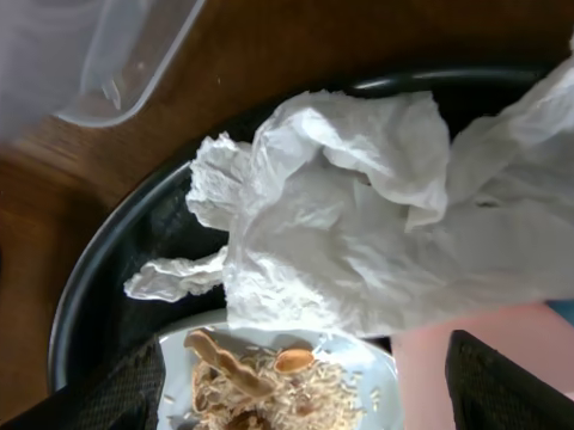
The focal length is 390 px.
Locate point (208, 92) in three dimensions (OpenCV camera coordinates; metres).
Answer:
(-0.029, -0.046, 0.146)

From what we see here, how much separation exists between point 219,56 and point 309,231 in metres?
0.07

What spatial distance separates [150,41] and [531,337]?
0.16 meters

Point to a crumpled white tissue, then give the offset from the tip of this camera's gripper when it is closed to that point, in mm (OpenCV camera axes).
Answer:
[404, 227], offset (35, -30, 32)

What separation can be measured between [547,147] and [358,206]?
0.225 ft

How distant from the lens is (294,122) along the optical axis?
0.11 metres

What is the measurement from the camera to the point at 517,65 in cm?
12.2

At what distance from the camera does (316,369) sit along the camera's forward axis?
0.20m

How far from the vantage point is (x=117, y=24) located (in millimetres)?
132

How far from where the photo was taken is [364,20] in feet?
0.44

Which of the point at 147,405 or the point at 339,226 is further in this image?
the point at 339,226

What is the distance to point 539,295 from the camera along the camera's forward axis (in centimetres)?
12.8

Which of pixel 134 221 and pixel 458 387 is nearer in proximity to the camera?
pixel 458 387

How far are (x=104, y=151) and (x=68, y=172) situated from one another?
19 mm

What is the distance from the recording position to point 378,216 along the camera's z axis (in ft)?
0.43

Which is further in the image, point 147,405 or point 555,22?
point 555,22

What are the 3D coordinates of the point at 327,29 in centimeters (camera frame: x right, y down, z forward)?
(1.4, -6.6, 13.6)

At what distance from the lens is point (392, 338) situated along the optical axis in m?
0.16
